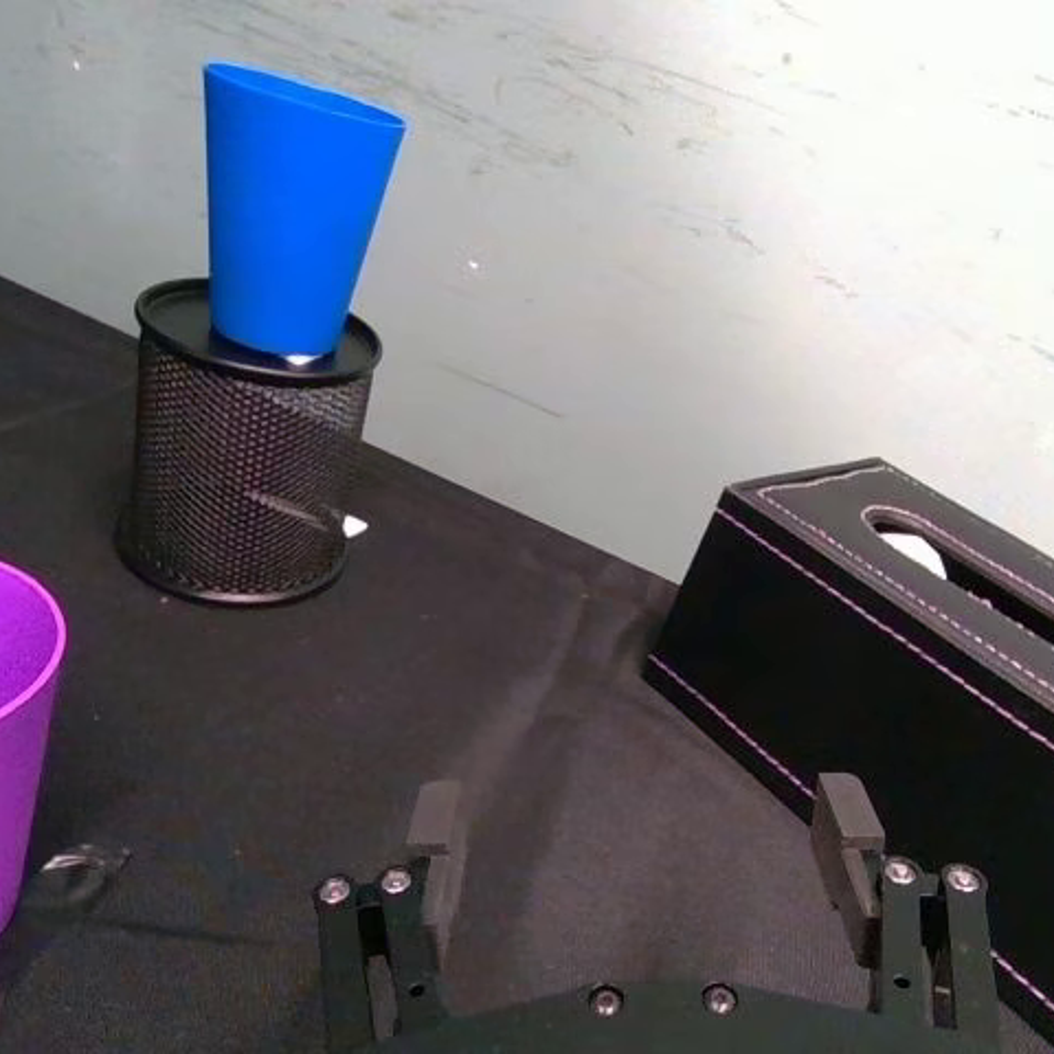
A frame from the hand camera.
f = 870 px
Before I go further, how long is the blue cup, in centimeters? Round it. Format: JSON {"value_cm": 9}
Determine the physical width of the blue cup. Answer in centimeters. Round it. Format: JSON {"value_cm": 5}
Checking: how far is the blue cup from my camera right now, in centimeters? Round it. Format: JSON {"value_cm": 26}
